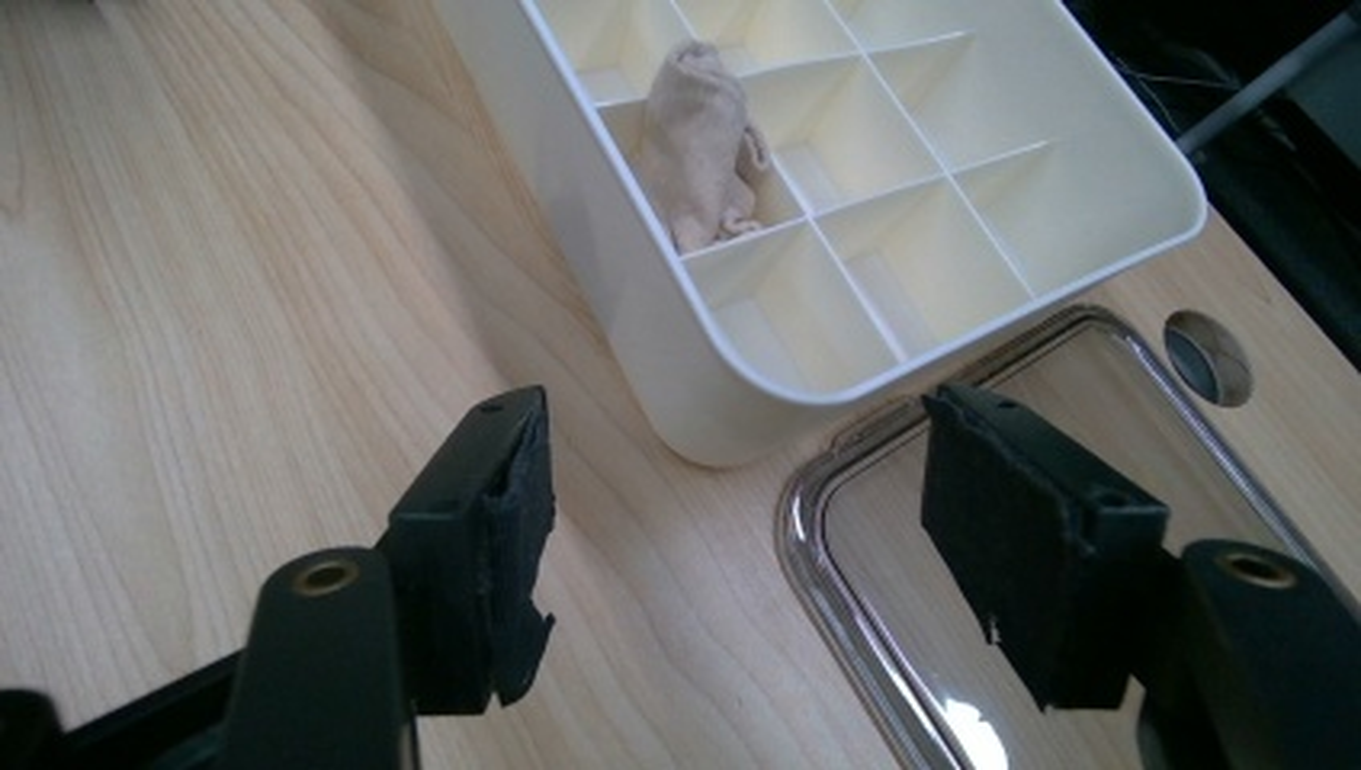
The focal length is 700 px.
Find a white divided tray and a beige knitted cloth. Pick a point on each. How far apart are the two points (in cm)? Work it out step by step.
White divided tray: pixel (980, 181), depth ≈ 26.6 cm
Beige knitted cloth: pixel (701, 162), depth ≈ 20.7 cm
Difference in the image plane ≈ 11.0 cm
Depth difference = 26.6 - 20.7 = 5.9 cm
Distance = √(difference in the image plane² + depth difference²) = √(11.0² + 5.9²) = 12.5 cm
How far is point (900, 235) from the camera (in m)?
0.27
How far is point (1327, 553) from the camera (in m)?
0.29
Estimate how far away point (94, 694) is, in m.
0.17
